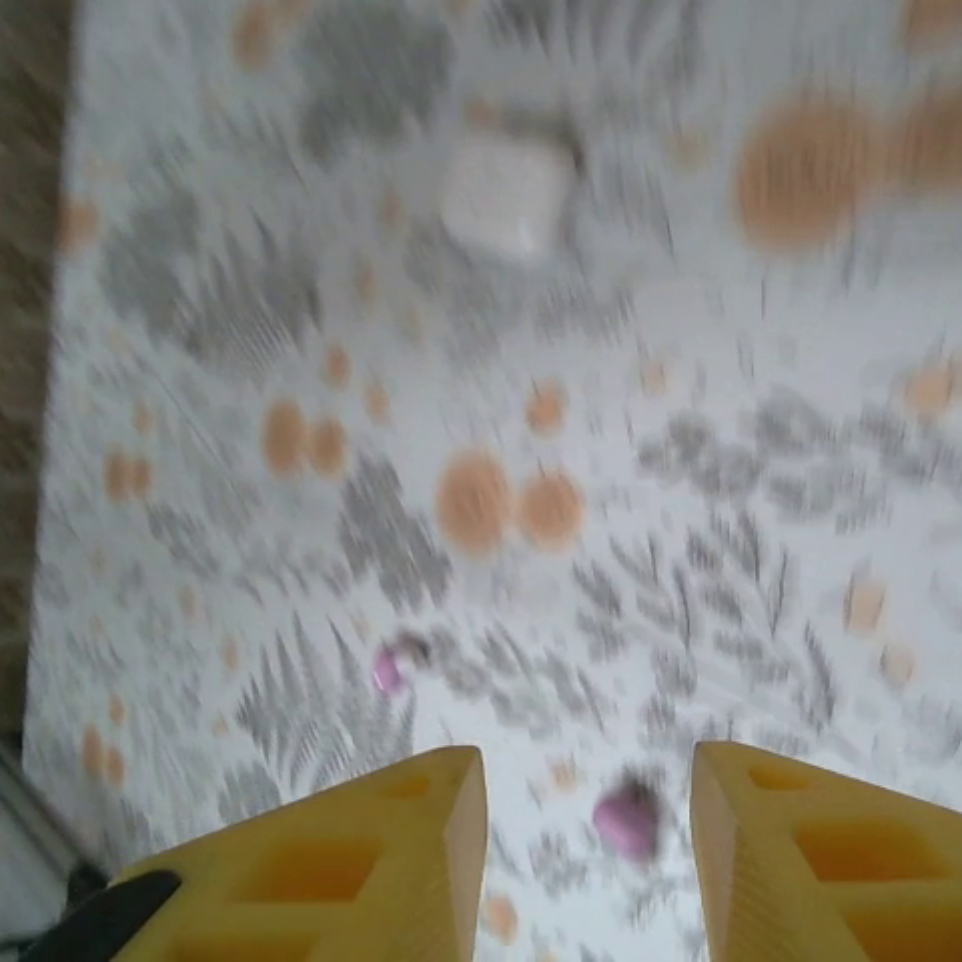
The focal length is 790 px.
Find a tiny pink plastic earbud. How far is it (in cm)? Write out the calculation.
Position in the image: (628, 818)
Edge pixels: (613, 792), (646, 858)
Apparent size = sqrt((646 - 613)**2 + (858 - 792)**2) = 74 px
True size ~ 2.4 cm
Distance = focal length * true size / apparent size = 790 * 2.4 / 74 = 25.6 cm
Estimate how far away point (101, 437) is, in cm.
56.4
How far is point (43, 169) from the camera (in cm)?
66.7
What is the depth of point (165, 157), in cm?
50.7
